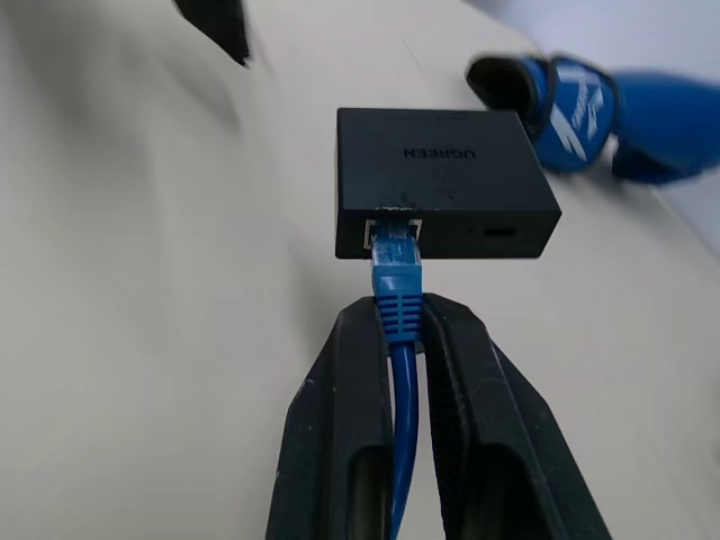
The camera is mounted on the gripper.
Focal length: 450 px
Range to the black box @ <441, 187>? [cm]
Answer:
From the viewpoint of this photo, the black box @ <441, 187> is 10.8 centimeters away.
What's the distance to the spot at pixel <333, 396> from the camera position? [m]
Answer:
The distance between the lens and the spot at pixel <333, 396> is 0.064 meters.
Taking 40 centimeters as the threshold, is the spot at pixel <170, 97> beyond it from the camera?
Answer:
No.
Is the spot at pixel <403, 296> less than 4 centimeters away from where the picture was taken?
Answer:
No.
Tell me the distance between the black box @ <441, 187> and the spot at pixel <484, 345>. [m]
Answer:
Measured in 3D, the distance from the black box @ <441, 187> to the spot at pixel <484, 345> is 0.048 meters.
